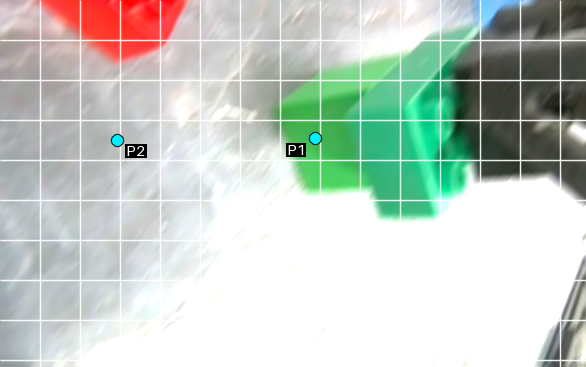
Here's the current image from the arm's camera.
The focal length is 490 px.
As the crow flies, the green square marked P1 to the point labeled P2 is 6 cm.
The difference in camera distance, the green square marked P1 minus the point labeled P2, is 4 cm.
